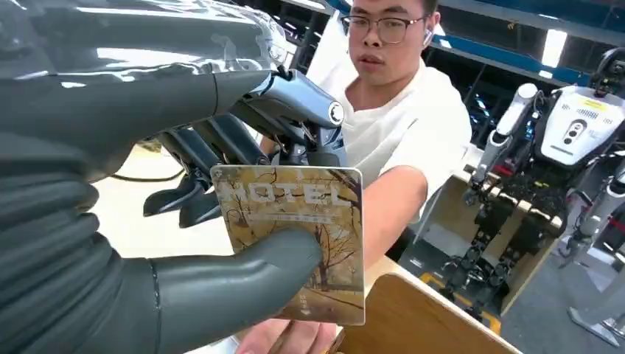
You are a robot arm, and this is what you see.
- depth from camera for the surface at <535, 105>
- 1.69m
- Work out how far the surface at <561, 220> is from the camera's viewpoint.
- 1.71m
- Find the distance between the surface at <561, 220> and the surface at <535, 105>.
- 0.64m
